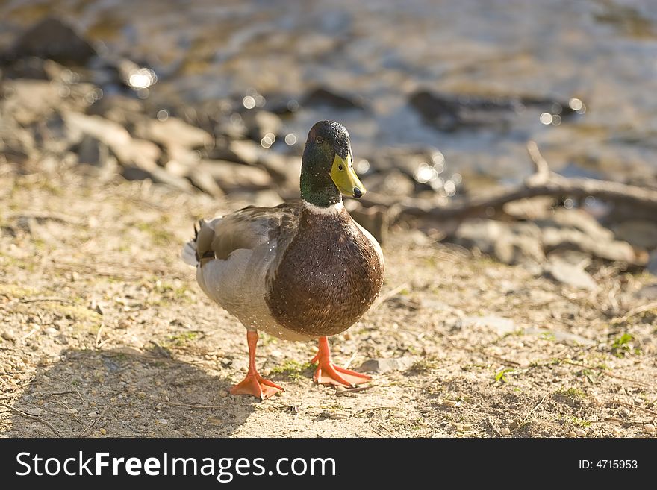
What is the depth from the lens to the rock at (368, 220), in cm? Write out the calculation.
Edges: (347, 203), (385, 240)
Real size parallel to the image plane ≈ 40.1 cm
Apparent size = √((385 − 347)² + (240 − 203)²) = 53 px
Focal length ≈ 810 px
Distance = focal length × real size / apparent size = 810 × 40.1 / 53 = 612.8 cm
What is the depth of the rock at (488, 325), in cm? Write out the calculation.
Edges: (456, 321), (515, 329)
Real size parallel to the image plane ≈ 34.5 cm
Apparent size = √((515 − 456)² + (329 − 321)²) = 60 px
Distance = focal length × real size / apparent size = 810 × 34.5 / 60 = 465.8 cm
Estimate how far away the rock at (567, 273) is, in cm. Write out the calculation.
Edges: (544, 266), (597, 285)
Real size parallel to the image plane ≈ 39.4 cm
Apparent size = √((597 − 544)² + (285 − 266)²) = 56 px
Distance = focal length × real size / apparent size = 810 × 39.4 / 56 = 569.9 cm
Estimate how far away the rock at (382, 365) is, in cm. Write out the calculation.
Edges: (357, 368), (412, 364)
Real size parallel to the image plane ≈ 28.0 cm
Apparent size = √((412 − 357)² + (368 − 364)²) = 55 px
Distance = focal length × real size / apparent size = 810 × 28.0 / 55 = 412.4 cm
